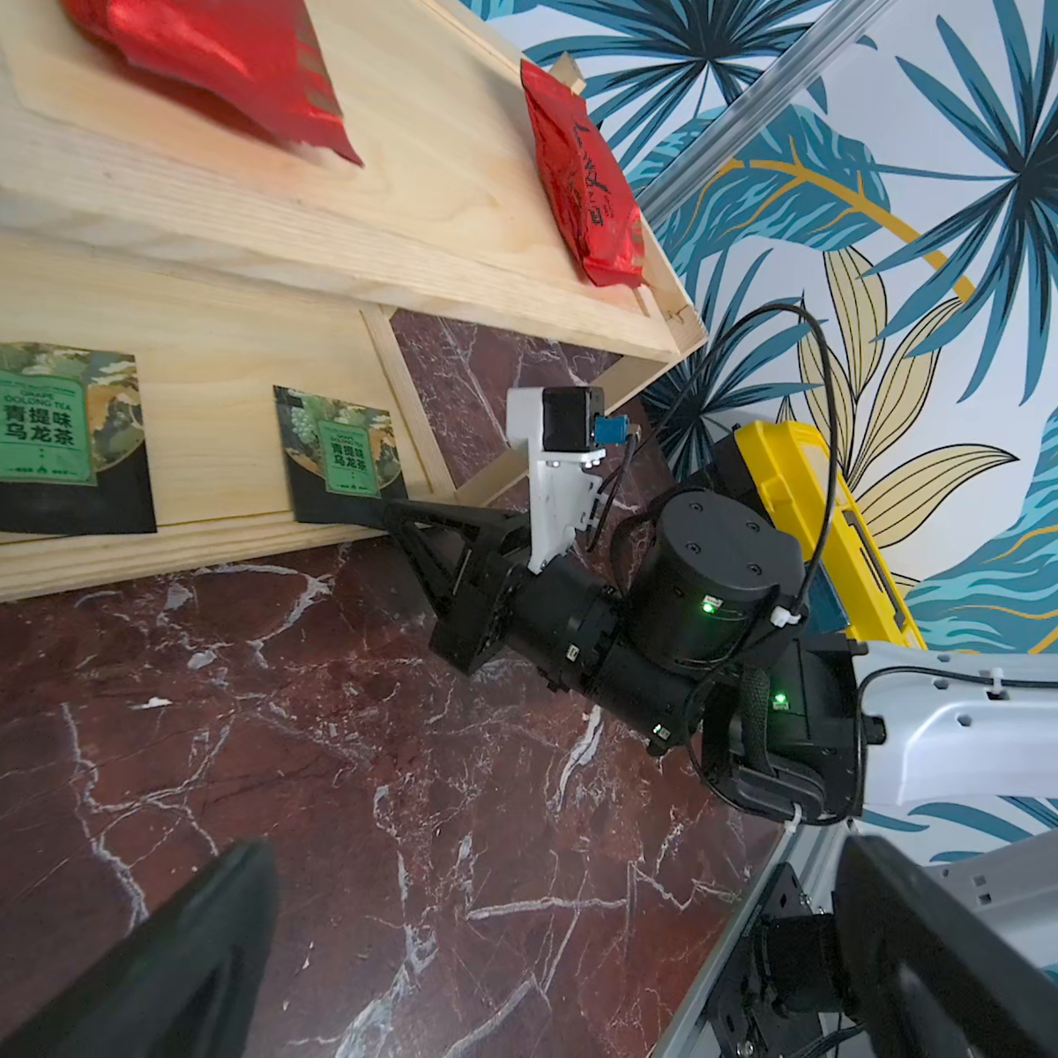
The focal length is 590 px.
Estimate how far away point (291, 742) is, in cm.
30.6
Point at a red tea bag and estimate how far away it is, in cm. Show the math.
Pixel: (595, 207)
Opposite edges: (545, 188), (613, 159)
Span in pixels = √((613 - 545)² + (188 - 159)²) = 74 px
Actual span ≈ 3.5 cm
Distance = focal length · actual span / span in pixels = 590 · 3.5 / 74 = 27.9 cm
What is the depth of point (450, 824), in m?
0.35
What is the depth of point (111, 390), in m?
0.28
